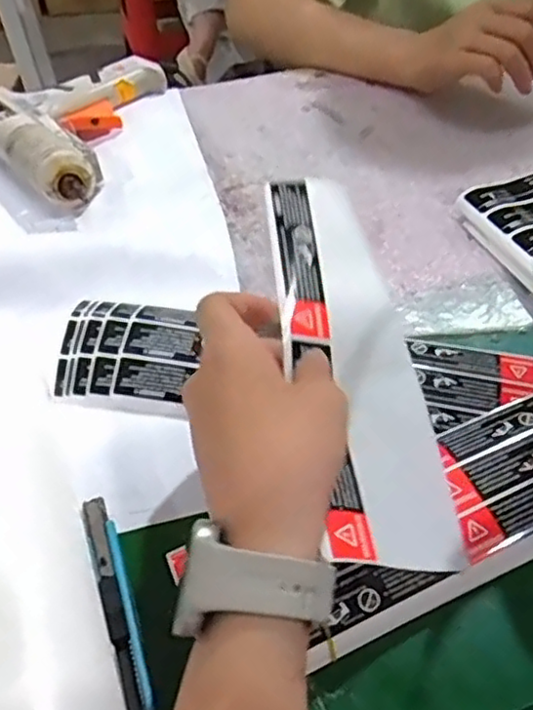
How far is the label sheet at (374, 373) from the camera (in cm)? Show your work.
Edge pixels: (320, 180), (399, 570)
True size ≈ 21.1 cm
Size in the image = √((399 - 320)² + (570 - 180)²) = 398 px
Focal length ≈ 670 px
Depth = focal length × true size / size in the image = 670 × 21.1 / 398 = 35.5 cm
